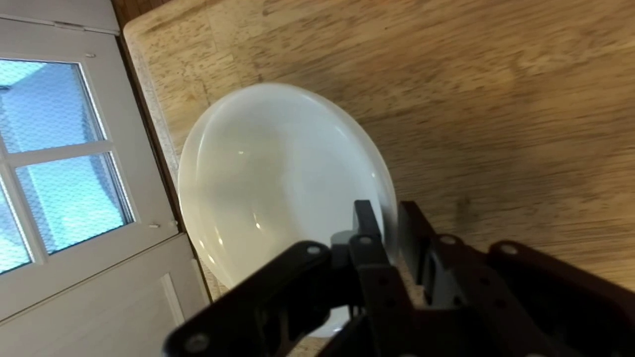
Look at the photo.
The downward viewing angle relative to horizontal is 64°.
